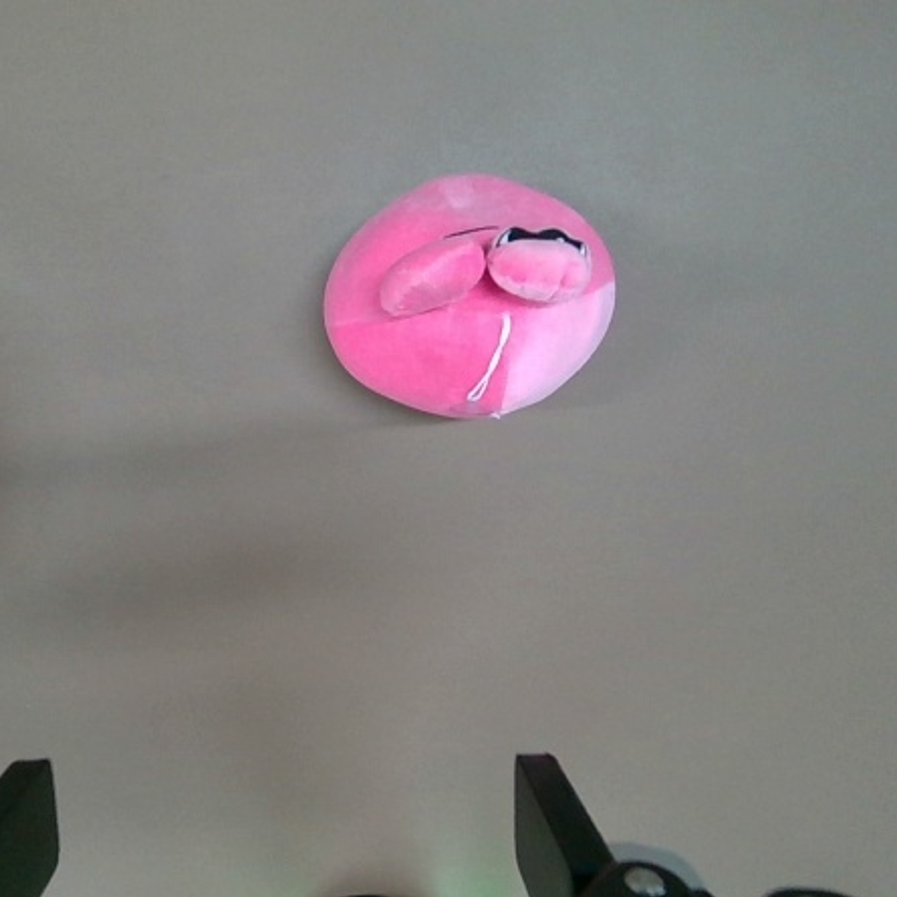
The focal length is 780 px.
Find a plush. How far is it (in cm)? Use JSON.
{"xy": [468, 301], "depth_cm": 44.4}
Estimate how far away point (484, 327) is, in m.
0.451
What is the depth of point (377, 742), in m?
0.678
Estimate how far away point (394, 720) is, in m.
0.672
